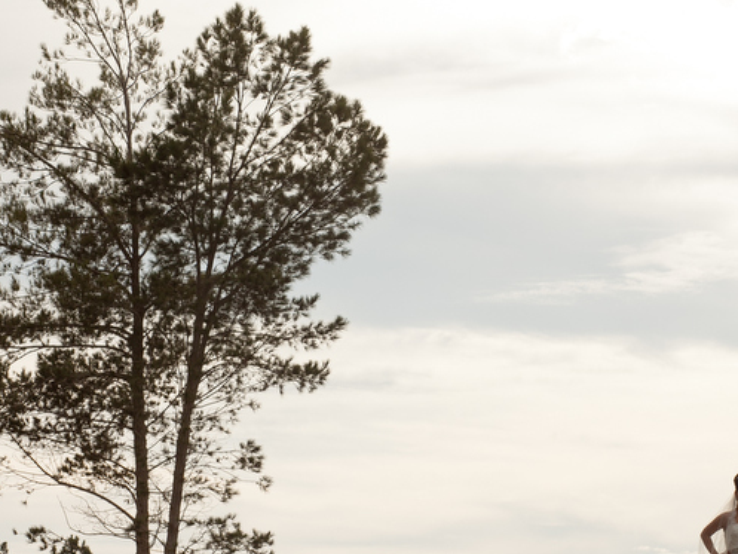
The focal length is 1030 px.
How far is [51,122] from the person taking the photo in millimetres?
31915

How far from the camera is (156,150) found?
3058 cm

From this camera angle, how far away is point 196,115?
102 ft

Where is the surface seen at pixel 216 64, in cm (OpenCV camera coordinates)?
(-473, -658, 3246)

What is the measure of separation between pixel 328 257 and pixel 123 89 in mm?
8326

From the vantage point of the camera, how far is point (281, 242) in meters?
32.5

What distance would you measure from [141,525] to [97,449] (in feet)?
8.26

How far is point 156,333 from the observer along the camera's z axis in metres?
30.4

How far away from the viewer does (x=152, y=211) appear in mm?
30374

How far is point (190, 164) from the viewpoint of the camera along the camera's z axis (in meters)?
31.2

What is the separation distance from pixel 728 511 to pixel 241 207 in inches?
806

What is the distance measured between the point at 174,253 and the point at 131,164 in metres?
2.85

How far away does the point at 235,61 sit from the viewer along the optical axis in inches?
1293

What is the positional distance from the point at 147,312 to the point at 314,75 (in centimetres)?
940

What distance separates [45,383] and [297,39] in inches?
520

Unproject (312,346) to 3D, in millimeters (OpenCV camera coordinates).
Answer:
(-1745, 2169, 32023)

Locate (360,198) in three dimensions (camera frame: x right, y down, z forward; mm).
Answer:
(-274, -2498, 32826)

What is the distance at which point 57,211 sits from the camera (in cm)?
3107
